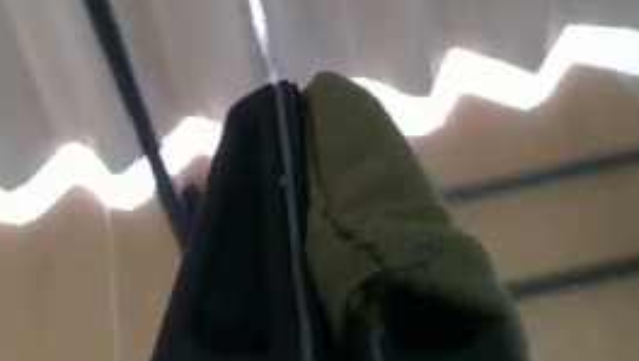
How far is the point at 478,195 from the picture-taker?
112.7 cm

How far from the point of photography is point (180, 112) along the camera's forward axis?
1171mm

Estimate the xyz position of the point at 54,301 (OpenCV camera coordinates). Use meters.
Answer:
(-0.379, 0.171, 1.114)

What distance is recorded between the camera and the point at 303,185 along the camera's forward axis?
103mm

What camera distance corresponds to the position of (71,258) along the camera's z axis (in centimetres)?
115.1

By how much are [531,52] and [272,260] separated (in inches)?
44.88

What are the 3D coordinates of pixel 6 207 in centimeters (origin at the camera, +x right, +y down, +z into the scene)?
(-49.1, 4.0, 120.8)

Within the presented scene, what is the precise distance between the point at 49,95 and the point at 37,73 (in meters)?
0.05

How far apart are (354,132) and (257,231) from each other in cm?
2.5

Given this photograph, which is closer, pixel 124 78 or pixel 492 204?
pixel 124 78

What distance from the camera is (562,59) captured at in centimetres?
121.1

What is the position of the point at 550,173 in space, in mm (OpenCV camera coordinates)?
(315, -14, 1131)

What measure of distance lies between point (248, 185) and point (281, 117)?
0.049 feet

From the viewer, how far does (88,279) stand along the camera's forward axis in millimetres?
1129

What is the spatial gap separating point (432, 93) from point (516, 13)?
0.17m

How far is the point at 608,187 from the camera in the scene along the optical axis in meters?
1.12

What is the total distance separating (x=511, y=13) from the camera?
3.635 feet

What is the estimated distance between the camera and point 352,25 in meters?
1.09

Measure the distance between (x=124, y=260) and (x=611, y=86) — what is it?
29.72 inches
